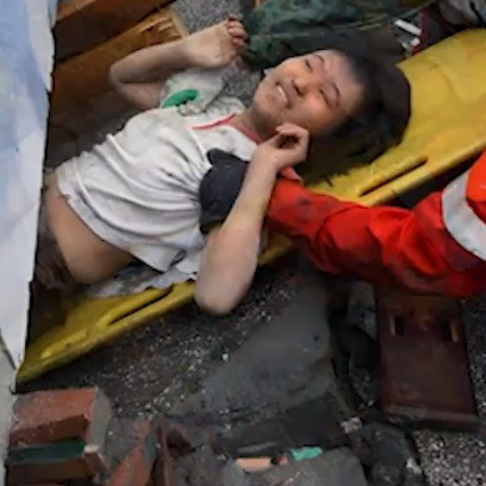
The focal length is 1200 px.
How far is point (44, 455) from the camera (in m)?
1.659
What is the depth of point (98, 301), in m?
1.891
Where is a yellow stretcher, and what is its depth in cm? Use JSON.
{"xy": [430, 149], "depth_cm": 200.3}
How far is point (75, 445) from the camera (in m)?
1.672
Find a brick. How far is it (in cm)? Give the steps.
Position in the image: (59, 415)
Edge pixels: (13, 424), (110, 409)
Span in the image = sqrt((110 - 13)^2 + (424 - 409)^2) = 98 px
Physical span ≈ 14.0 cm
Depth = focal length * physical span / span in the image = 1200 * 14.0 / 98 = 171.4 cm
